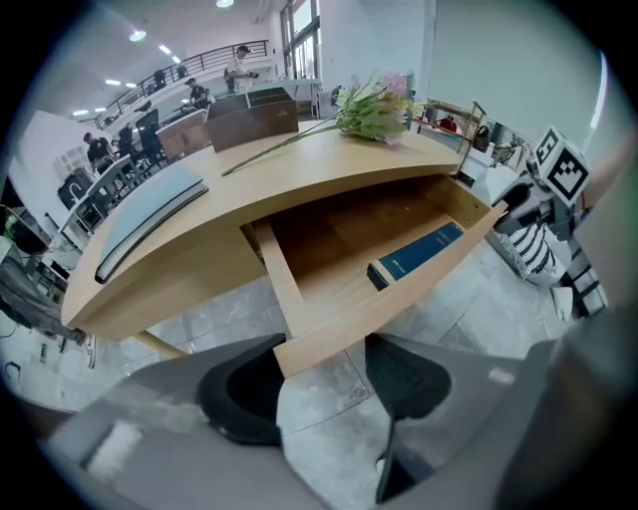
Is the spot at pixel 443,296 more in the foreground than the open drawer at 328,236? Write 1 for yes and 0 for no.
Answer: 0
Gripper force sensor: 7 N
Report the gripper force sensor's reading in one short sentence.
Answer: The gripper force sensor reads 7 N.
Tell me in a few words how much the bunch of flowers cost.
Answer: Can't tell from the photo.
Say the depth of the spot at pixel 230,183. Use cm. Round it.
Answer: About 12cm.
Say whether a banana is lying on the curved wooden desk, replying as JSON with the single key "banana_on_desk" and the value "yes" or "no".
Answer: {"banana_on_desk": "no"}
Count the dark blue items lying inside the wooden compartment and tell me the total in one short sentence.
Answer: There is one dark blue item inside it.
